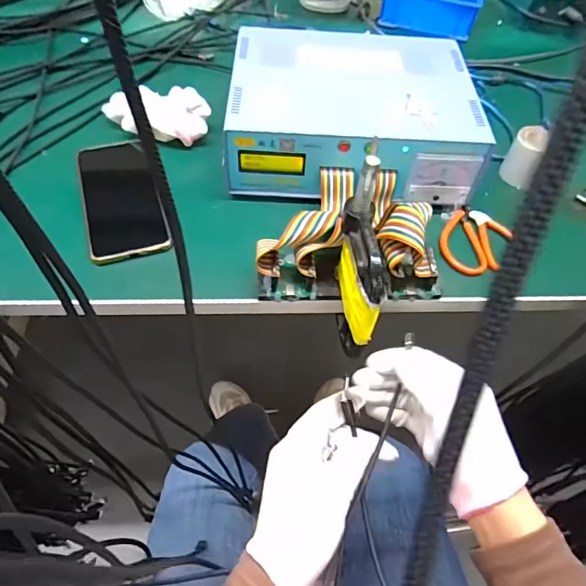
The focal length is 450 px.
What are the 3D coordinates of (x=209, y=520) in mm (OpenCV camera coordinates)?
(-96, 262, 522)

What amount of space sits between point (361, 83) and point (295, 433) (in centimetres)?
35.3

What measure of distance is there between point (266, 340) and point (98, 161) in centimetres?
67.8

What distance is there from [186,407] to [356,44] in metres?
0.888

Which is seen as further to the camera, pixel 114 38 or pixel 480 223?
pixel 480 223

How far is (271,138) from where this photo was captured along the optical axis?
1.384 ft

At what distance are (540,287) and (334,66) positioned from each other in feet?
1.097

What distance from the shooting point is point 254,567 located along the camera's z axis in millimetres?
298

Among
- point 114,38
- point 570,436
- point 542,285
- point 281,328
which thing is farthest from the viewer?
point 281,328

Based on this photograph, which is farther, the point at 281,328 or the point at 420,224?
the point at 281,328

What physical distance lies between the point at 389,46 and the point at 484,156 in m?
0.187

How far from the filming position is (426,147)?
427 mm

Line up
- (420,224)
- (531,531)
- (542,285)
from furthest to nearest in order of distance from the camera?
1. (542,285)
2. (420,224)
3. (531,531)

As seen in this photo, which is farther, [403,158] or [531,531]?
[403,158]

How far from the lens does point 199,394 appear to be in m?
1.116

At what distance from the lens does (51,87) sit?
1.861 ft

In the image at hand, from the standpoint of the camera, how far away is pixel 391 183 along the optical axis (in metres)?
0.454

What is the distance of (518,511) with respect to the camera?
313 millimetres

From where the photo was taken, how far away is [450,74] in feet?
1.568

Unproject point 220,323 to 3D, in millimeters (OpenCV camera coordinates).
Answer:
(-177, 75, 1101)

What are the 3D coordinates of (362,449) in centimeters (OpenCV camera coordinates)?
(5.3, 12.0, 34.7)

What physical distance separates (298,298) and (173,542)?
13.04 inches

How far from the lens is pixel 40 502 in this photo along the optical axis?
45.8 centimetres
